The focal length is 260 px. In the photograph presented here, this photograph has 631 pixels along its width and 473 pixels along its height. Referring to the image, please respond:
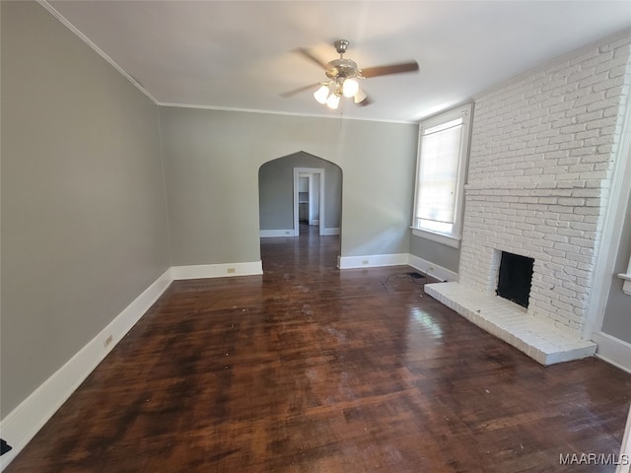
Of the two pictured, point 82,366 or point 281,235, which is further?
point 281,235

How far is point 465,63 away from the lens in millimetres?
2441

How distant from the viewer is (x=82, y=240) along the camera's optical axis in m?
1.94

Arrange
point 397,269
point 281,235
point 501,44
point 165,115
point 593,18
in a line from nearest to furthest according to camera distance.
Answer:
1. point 593,18
2. point 501,44
3. point 165,115
4. point 397,269
5. point 281,235

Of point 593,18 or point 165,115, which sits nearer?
point 593,18

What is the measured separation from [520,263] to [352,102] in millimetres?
2890

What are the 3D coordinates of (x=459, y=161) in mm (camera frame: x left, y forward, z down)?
(-2036, 3641, -1063)

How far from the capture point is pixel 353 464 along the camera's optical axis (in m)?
1.32

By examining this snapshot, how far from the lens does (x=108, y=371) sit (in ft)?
6.56

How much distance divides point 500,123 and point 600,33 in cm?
102

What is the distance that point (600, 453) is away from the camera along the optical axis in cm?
139

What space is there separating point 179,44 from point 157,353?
2614 mm

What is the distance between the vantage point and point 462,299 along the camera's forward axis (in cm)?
312

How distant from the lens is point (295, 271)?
455 cm

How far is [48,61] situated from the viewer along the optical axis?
1668 millimetres

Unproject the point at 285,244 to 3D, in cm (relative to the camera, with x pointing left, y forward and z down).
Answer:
(78, 671, 22)

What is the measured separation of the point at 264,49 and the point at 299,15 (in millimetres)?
544

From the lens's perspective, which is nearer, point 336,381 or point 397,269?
point 336,381

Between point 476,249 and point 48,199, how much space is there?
4156 mm

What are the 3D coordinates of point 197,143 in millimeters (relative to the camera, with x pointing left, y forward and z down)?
(1738, 3811, -1374)

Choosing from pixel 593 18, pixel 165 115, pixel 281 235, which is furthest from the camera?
pixel 281 235

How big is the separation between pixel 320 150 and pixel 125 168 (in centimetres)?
271

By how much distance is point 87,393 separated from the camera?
5.85 feet
